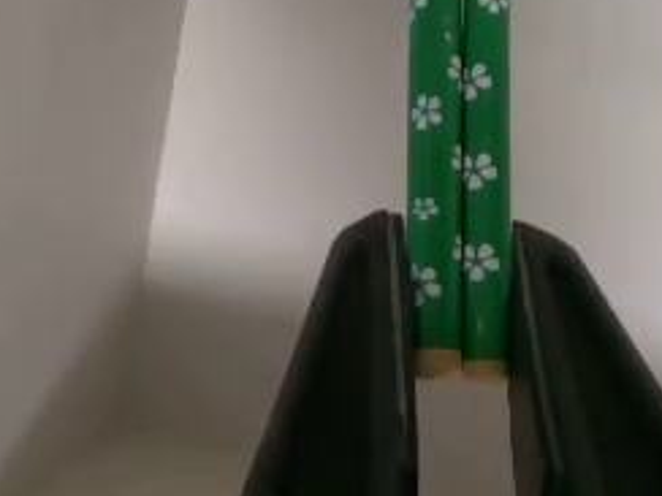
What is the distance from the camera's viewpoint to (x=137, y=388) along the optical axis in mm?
336

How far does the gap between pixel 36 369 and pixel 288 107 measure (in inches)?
4.96

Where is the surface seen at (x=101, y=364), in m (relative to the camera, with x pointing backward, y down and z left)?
(-0.304, 0.040, 0.076)

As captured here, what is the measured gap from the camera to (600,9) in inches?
11.83

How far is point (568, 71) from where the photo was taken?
1.001 ft

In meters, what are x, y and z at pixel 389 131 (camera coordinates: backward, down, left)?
(-0.317, -0.041, -0.021)

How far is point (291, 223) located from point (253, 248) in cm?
1.7

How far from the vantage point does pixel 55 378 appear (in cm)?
26.9

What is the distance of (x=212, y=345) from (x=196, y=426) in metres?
0.03

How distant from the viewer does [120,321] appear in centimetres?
31.5

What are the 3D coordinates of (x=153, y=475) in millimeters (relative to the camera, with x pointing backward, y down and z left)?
(-298, 76, 59)

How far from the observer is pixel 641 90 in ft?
0.99

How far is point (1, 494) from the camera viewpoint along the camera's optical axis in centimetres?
24.5

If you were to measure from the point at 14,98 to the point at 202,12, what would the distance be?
0.388ft

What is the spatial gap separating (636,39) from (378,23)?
0.09 meters

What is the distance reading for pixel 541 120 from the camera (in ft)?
1.01

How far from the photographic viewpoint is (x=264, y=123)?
32.1 cm
